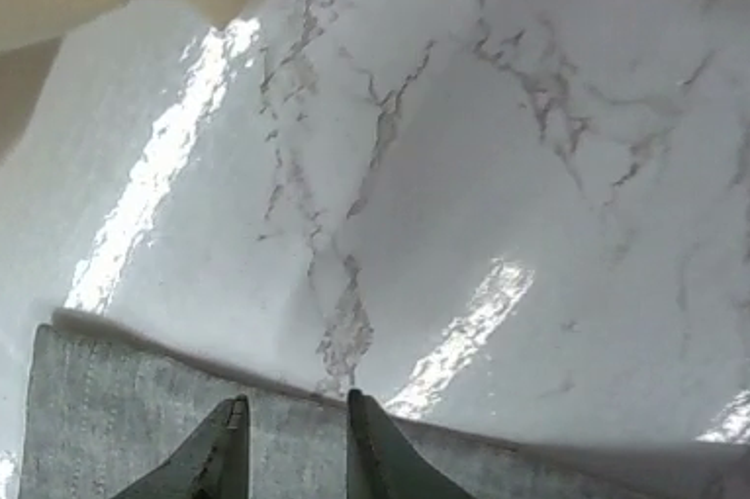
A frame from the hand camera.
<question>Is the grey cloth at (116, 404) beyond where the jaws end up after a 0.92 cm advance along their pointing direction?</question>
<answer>Yes</answer>
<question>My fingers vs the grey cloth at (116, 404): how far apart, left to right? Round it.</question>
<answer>4 cm left</answer>
